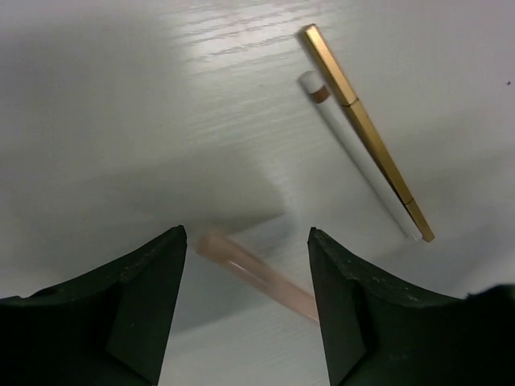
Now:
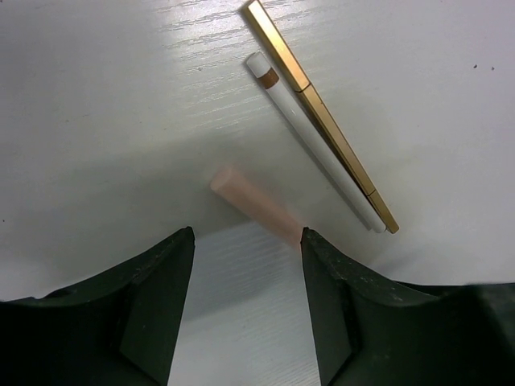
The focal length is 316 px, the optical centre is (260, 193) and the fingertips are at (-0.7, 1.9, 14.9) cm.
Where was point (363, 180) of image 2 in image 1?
[402, 190]
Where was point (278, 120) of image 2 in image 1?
[326, 132]
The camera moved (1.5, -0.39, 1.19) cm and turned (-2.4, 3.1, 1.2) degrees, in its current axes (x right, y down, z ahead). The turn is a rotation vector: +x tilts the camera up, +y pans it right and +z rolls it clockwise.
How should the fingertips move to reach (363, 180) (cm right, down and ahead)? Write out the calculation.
Same point in image 1: (402, 190)
Lens distortion: small
With the camera's turn undone = (402, 190) rotated by (2.4, -3.1, -1.2) degrees = (382, 174)
Shift in x = 382 − 363 = 19 px
Pixels from centre = 382 − 260 = 122 px
Depth = (focal length × move right − pixels from centre × move ahead) ÷ shift = (316 × 1.5 − 122 × 1.19) ÷ 19 = (474 − 145.18) ÷ 19 = 328.82 ÷ 19 = 17.3 cm
Right of the camera = (x − centre x) × depth ÷ focal length = (363 − 260) × 17.3 ÷ 316 = 5.6 cm
Down from the camera = (y − centre y) × depth ÷ focal length = (180 − 193) × 17.3 ÷ 316 = -0.7 cm
From the fingertips = (right, down, depth) − fingertips = (5.6, -0.7, 17.3) − (-0.7, 1.9, 14.9) = (6.3, -2.6, 2.4) cm
Between the fingers? no
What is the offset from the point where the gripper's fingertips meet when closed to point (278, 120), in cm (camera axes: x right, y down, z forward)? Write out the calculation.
Same point in image 1: (326, 132)
Lens distortion: small
With the camera's turn undone = (326, 132) rotated by (2.4, -3.1, -1.2) degrees = (307, 118)
Shift in x = 307 − 278 = 29 px
Pixels from centre = 307 − 260 = 47 px
Depth = (focal length × move right − pixels from centre × move ahead) ÷ shift = (316 × 1.5 − 47 × 1.19) ÷ 29 = (474 − 55.93) ÷ 29 = 418.07 ÷ 29 = 14.4 cm
Right of the camera = (x − centre x) × depth ÷ focal length = (278 − 260) × 14.4 ÷ 316 = 0.8 cm
Down from the camera = (y − centre y) × depth ÷ focal length = (120 − 193) × 14.4 ÷ 316 = -3.3 cm
From the fingertips = (right, down, depth) − fingertips = (0.8, -3.3, 14.4) − (-0.7, 1.9, 14.9) = (1.5, -5.2, -0.5) cm
Between the fingers? no
